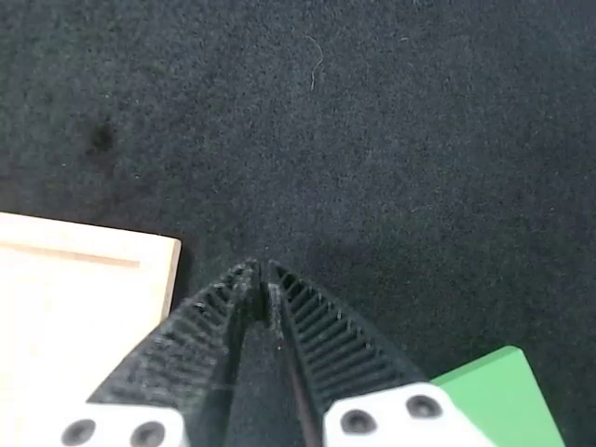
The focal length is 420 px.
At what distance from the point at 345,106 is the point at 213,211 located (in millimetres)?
64

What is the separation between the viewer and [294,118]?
0.160 metres

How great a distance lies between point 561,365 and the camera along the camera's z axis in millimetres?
150

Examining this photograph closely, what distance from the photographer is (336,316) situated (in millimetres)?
107

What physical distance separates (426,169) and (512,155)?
1.32 inches

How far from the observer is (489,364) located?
14.0 centimetres

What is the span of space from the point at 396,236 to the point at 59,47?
0.477 feet

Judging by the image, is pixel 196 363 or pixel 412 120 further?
pixel 412 120

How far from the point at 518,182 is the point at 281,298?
10.4 cm

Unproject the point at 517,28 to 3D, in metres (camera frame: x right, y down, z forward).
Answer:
(0.089, -0.075, 0.169)

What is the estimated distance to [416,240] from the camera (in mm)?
155

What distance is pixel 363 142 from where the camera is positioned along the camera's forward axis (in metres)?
0.160

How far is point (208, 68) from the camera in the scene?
0.162 metres

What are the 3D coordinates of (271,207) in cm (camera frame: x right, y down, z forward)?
(-0.8, -0.4, 15.5)

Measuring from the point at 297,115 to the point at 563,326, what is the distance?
4.86 inches

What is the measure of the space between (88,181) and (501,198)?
0.152m

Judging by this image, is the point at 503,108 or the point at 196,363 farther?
the point at 503,108

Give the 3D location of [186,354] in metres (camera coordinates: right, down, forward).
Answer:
(-0.023, 0.030, 0.094)

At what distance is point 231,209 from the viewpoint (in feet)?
0.507

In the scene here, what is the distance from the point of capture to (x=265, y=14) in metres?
0.166
